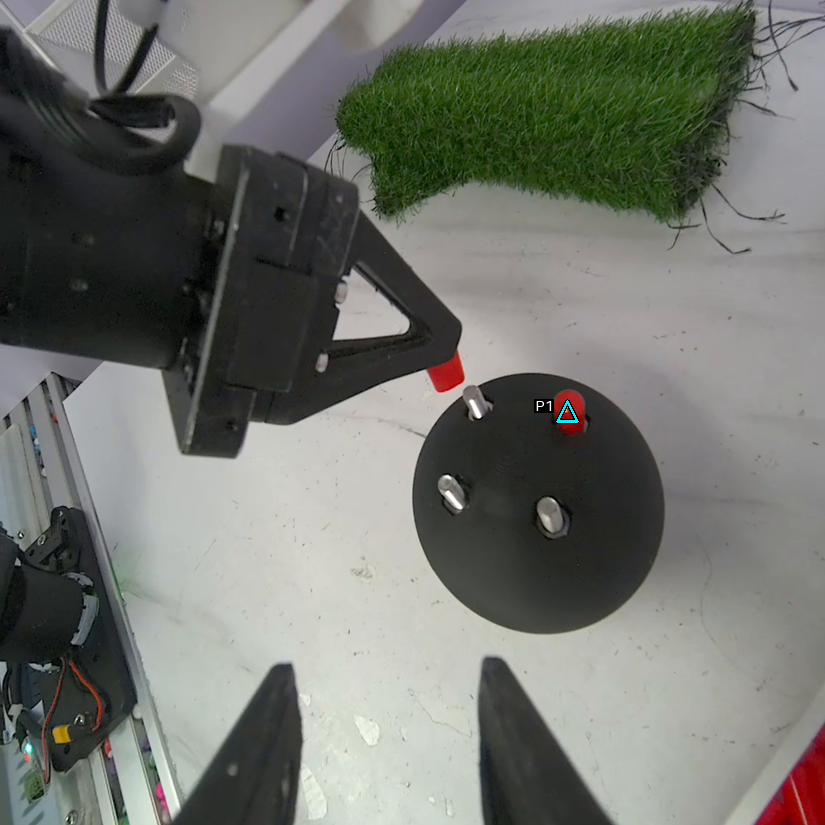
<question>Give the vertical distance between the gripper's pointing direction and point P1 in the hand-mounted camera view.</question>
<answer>0.2 centimetres up</answer>
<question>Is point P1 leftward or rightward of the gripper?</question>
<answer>right</answer>
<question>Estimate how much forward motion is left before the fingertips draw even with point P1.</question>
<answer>roughly 10.9 centimetres</answer>
